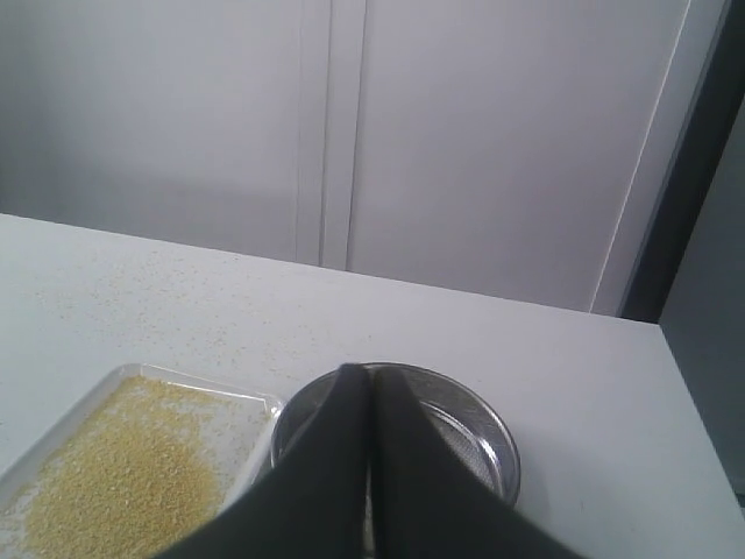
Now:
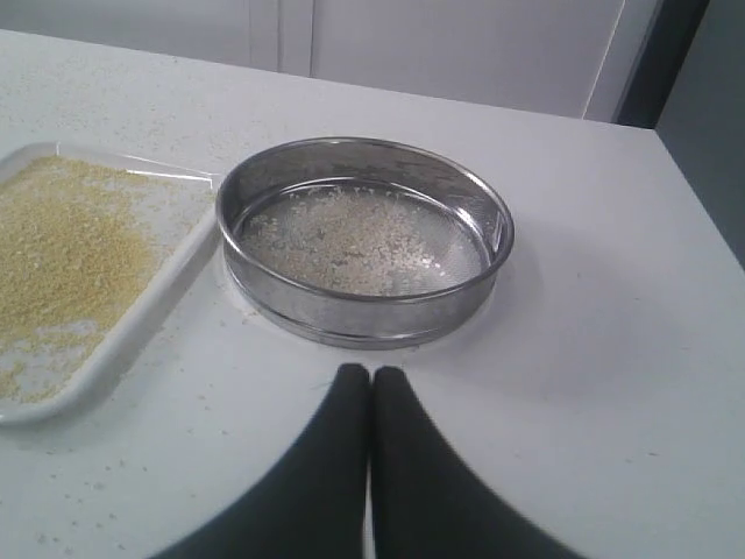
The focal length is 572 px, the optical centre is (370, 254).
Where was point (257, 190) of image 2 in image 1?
[304, 416]
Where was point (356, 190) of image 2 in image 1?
hidden
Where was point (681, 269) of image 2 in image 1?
[677, 496]
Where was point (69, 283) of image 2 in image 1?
[152, 520]
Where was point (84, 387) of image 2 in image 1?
out of view
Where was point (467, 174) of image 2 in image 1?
[483, 404]
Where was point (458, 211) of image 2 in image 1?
[477, 435]
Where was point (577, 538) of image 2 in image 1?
out of view
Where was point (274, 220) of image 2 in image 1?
hidden
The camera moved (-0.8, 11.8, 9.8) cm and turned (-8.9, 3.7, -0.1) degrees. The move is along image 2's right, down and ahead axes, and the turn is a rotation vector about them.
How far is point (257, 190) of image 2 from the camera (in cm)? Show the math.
Match in image 1: (304, 416)
Lens distortion: small
Corrected for the turn = (304, 416) rotated by (8.9, -3.7, 0.1) degrees = (269, 324)
Parallax in y = 324 - 190 = 134 px
Pixels from centre = 324 - 254 = 70 px
Depth = (focal length × move down - pixels from centre × move ahead) / parallax = (572 × 11.8 - 70 × 9.8) / 134 = (6749.6 - 686) / 134 = 6063.6 / 134 = 45.3 cm
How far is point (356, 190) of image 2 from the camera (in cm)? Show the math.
Match in image 1: hidden, so can't triangulate
Depth by eye ≈ 49.8 cm
